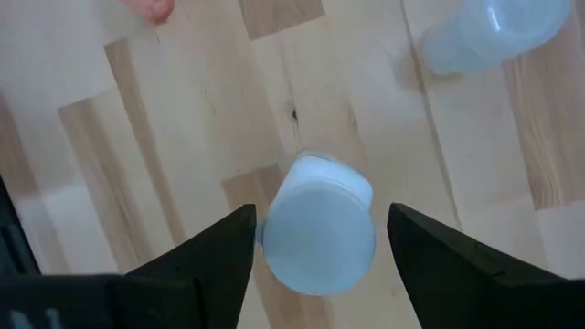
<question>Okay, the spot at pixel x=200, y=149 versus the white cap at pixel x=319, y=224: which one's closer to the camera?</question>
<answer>the white cap at pixel x=319, y=224</answer>
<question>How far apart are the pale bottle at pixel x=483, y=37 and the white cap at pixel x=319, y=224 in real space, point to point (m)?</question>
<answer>0.097m</answer>
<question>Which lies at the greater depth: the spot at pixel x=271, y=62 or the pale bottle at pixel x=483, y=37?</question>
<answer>the spot at pixel x=271, y=62</answer>
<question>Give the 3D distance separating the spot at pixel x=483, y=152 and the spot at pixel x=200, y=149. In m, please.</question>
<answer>0.171m</answer>
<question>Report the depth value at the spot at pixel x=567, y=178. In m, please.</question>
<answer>0.173m</answer>
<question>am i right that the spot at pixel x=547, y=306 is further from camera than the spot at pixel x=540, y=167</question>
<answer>no</answer>
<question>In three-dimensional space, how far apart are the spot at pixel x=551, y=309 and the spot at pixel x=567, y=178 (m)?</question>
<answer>0.176m</answer>
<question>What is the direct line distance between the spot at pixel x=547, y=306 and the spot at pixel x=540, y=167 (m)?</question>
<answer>0.167m</answer>
